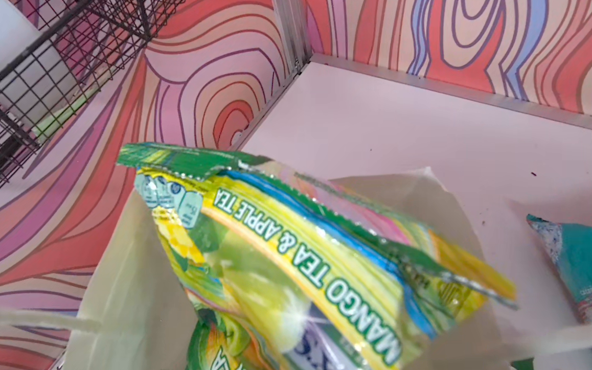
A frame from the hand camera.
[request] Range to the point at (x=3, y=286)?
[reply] Roughly 38.3 cm.
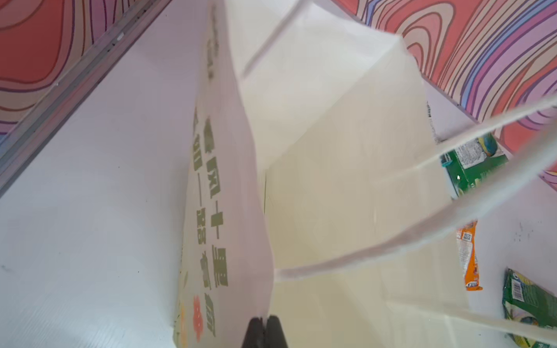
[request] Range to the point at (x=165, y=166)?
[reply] Roughly 34.0 cm.
